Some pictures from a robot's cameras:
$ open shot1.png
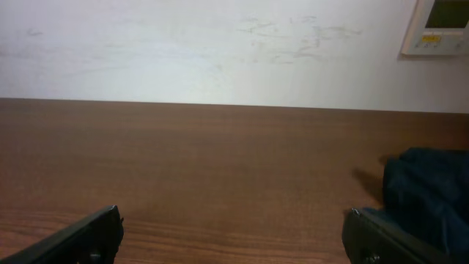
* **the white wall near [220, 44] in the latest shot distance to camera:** 22.2 in
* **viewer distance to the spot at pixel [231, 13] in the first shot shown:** 20.9 in
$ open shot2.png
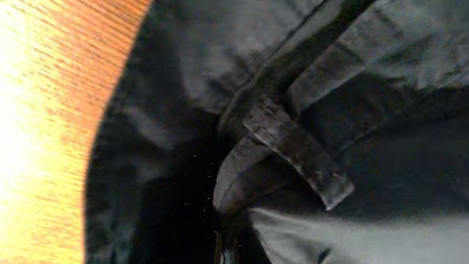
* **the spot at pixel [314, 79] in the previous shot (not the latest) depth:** 23.0 in
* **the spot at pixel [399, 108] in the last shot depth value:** 4.5 in
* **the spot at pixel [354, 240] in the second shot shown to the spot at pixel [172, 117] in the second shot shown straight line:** 5.2 in
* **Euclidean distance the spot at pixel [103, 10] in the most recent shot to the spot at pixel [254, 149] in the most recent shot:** 3.0 in
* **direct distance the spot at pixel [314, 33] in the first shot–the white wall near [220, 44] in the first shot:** 8.4 in
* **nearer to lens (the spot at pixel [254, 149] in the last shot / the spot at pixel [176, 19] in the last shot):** the spot at pixel [176, 19] in the last shot
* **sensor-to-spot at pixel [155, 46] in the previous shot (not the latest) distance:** 22.7 in
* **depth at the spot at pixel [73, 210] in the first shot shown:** 12.5 in
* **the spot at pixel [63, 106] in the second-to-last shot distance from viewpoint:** 24.3 in
